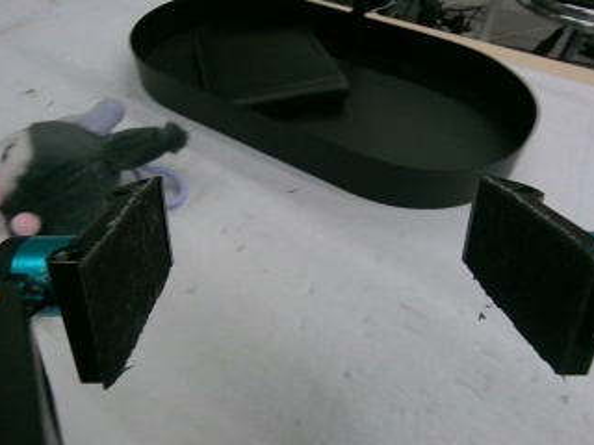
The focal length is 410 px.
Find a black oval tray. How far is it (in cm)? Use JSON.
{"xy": [431, 125], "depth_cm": 28.0}
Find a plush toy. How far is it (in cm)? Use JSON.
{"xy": [54, 167], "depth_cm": 17.1}
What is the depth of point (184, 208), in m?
0.226
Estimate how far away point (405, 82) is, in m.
0.315
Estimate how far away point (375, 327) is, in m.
0.180
